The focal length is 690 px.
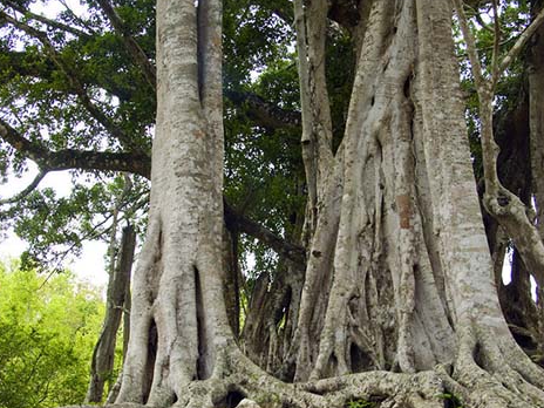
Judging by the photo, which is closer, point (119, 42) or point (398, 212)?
point (398, 212)

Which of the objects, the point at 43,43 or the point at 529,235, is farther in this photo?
the point at 43,43

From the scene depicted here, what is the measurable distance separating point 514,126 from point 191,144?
4.72m

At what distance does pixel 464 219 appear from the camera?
462 cm

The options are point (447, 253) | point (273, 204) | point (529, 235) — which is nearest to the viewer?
point (447, 253)

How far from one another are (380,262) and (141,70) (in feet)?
14.4

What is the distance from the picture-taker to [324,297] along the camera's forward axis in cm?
604

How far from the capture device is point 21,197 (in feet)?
30.1

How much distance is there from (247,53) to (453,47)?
15.0 feet

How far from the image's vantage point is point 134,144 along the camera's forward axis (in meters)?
9.02

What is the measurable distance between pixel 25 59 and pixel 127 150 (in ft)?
5.59

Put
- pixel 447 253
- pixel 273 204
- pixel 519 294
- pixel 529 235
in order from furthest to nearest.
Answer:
pixel 273 204, pixel 519 294, pixel 529 235, pixel 447 253

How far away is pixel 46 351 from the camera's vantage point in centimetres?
1049

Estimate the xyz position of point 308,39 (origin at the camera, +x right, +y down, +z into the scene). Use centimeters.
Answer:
(46, -205, 856)

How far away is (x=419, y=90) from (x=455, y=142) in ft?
2.48

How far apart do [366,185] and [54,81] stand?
434cm

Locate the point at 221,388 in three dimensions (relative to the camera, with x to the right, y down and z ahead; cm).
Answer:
(-32, 117, 438)

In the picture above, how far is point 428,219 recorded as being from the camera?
5.62m

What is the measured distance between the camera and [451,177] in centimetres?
481

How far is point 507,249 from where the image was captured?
31.4 feet

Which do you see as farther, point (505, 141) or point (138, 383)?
point (505, 141)

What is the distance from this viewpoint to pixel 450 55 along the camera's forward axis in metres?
5.47

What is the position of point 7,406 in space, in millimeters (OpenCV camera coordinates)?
(-3675, 2811, 9594)
